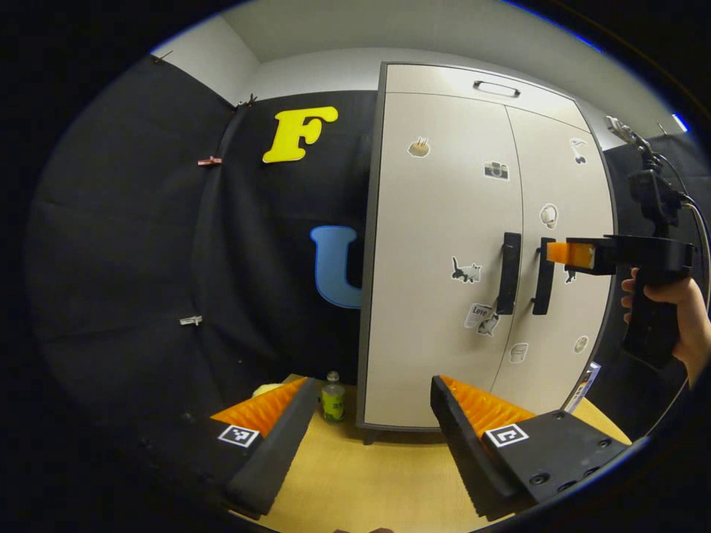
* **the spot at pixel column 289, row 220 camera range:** 0.83 m
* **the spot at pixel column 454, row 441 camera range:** 0.07 m
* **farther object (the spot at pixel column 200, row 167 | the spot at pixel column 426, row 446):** The spot at pixel column 200, row 167
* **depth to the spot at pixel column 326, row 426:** 0.56 m
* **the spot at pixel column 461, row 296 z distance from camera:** 0.36 m
